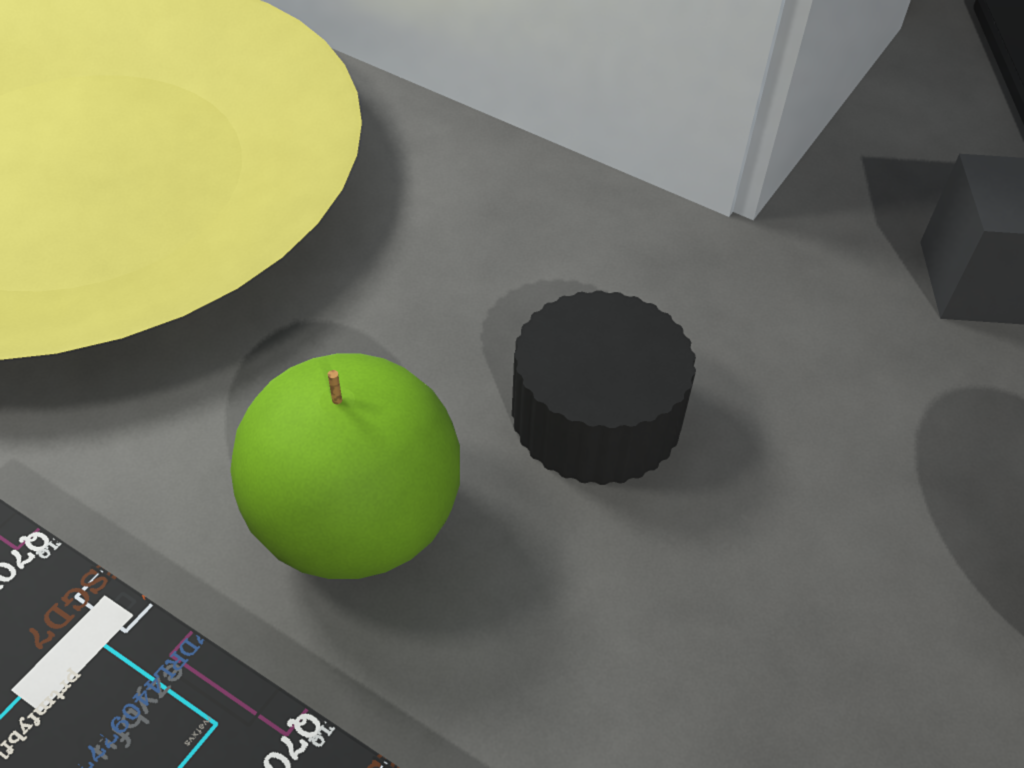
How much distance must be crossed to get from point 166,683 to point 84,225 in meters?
0.20

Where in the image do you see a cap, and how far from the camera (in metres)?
(601, 386), 0.300 metres

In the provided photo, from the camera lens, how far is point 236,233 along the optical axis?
363 millimetres

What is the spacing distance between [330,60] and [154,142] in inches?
2.95

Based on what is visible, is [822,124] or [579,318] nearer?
[579,318]

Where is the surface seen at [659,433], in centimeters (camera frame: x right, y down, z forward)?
(4.2, 1.4, 30.1)

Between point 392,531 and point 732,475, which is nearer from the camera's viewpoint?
point 392,531

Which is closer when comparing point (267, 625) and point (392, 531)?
point (392, 531)

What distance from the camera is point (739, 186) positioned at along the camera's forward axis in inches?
15.07

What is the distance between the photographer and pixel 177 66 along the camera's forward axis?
430mm

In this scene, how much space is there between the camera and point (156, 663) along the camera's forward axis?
24.4 centimetres

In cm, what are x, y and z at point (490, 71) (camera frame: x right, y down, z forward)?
(-0.8, -12.2, 41.0)

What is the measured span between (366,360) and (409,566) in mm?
61

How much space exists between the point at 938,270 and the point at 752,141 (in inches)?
3.10

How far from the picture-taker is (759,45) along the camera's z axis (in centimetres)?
33.7

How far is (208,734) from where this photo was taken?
23.3 centimetres

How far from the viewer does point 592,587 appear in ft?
0.95

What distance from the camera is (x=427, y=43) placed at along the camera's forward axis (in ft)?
1.38
